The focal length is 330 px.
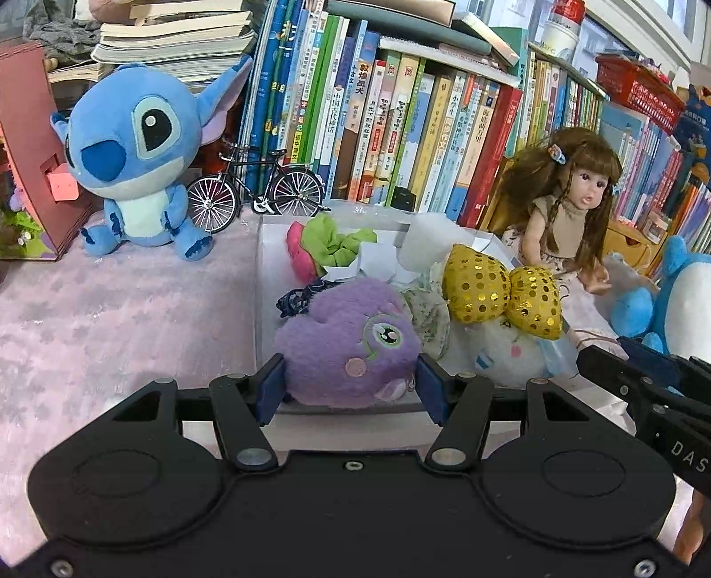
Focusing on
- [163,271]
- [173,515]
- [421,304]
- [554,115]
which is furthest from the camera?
[554,115]

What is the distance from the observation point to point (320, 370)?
13.5 centimetres

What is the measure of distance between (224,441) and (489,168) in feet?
1.54

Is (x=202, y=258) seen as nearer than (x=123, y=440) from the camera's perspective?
No

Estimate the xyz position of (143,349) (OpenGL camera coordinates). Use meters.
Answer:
(-0.158, -0.052, -0.210)

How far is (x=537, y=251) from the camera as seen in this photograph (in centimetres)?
37.8

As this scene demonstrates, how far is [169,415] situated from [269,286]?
22.2 cm

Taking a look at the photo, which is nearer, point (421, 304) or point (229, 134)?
point (421, 304)

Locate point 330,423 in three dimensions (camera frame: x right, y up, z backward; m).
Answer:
(-0.012, -0.076, -0.165)

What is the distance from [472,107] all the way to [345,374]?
42.3cm

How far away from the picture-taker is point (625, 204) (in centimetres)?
49.9

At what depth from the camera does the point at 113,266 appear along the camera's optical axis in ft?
0.88

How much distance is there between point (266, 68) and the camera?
12.36 inches

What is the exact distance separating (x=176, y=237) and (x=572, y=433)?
1.116ft

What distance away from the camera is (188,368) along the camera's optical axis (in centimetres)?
21.0

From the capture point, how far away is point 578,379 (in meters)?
0.23

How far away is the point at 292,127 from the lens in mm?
371

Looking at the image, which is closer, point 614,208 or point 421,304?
point 421,304

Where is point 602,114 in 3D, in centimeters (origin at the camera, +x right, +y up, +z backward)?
(46.7, 31.2, -43.0)

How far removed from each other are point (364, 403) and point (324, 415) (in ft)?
0.14

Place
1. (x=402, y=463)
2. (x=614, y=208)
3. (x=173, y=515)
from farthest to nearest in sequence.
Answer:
(x=614, y=208) > (x=402, y=463) > (x=173, y=515)

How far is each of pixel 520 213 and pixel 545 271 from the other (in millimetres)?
181

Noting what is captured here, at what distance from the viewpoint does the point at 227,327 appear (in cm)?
24.7
